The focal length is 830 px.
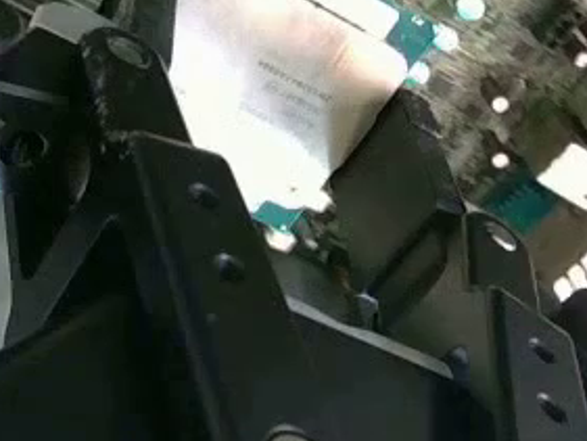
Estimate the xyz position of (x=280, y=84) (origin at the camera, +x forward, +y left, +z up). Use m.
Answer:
(0.148, 0.002, 0.024)

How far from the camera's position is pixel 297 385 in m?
0.074

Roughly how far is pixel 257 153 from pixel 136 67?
0.162ft

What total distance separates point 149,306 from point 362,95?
0.083 meters

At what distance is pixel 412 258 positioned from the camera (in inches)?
5.32

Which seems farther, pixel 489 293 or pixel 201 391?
pixel 489 293

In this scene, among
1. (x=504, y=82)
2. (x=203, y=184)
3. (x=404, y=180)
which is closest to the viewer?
(x=203, y=184)

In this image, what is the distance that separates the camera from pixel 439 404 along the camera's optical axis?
0.095 metres

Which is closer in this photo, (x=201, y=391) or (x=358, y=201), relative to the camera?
(x=201, y=391)

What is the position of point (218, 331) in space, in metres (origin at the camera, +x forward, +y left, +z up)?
(0.074, 0.007, -0.010)

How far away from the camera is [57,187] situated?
0.357 ft

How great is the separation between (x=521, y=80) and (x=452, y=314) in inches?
7.04

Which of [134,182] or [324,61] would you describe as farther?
[324,61]

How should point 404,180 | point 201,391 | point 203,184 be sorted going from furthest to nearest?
point 404,180
point 203,184
point 201,391

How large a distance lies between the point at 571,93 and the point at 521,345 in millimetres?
198

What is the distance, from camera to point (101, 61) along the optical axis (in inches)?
4.19

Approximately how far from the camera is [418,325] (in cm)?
12.1

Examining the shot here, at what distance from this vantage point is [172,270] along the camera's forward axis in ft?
0.255

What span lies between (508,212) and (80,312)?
24.3 centimetres

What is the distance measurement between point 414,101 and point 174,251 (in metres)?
0.086

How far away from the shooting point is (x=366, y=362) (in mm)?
94

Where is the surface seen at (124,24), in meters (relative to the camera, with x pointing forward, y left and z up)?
(0.128, 0.027, 0.031)

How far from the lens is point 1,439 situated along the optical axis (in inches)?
2.53
